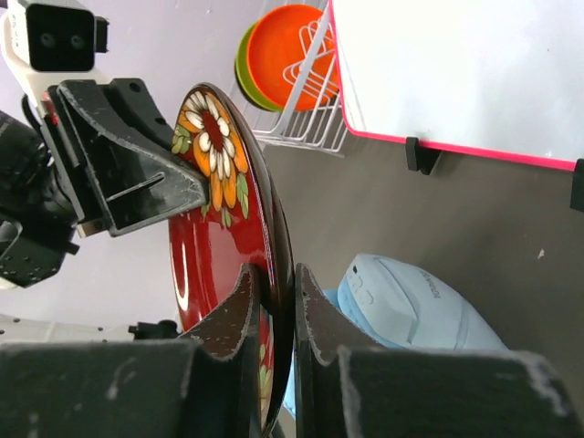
the point at column 182, row 15-the point at column 447, row 137 closer to camera ... the point at column 447, row 137
camera-to-point at column 116, row 135 distance ... 20 cm
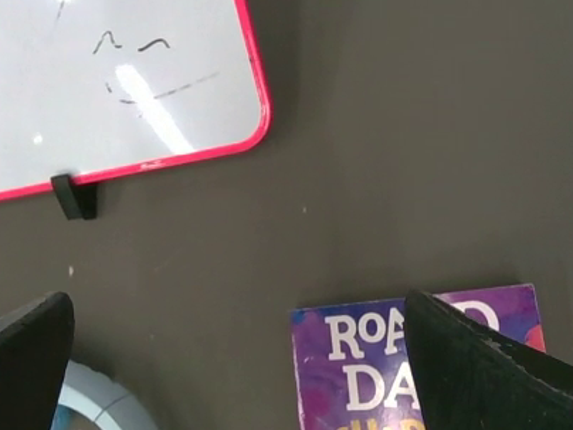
camera-to-point at column 292, row 78 distance ... 36 cm
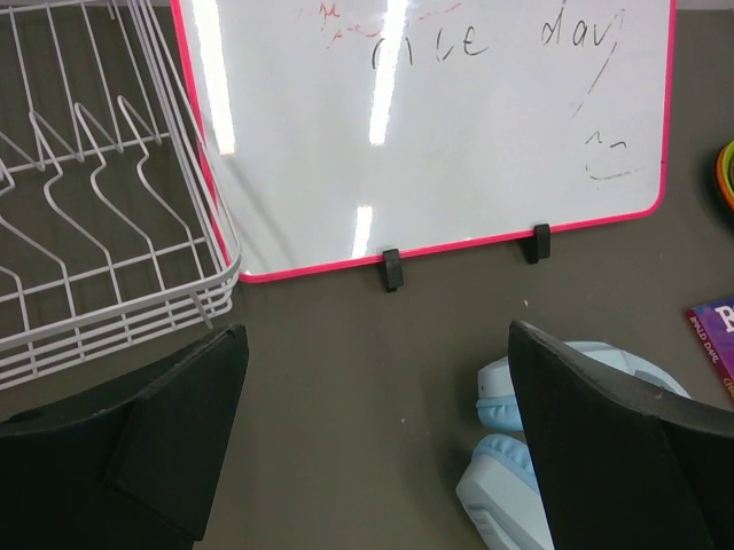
camera-to-point at column 270, row 329 distance ... 35 cm
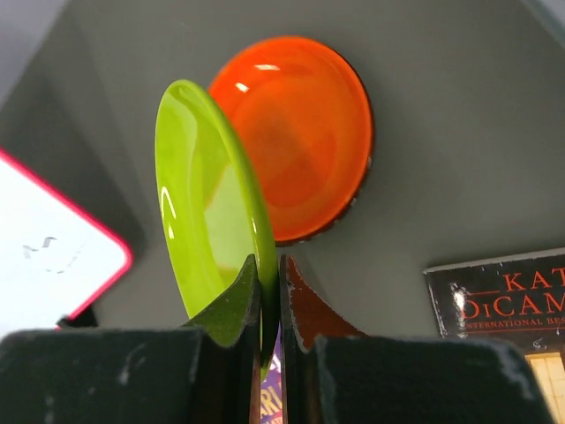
camera-to-point at column 209, row 59 distance ... 32 cm
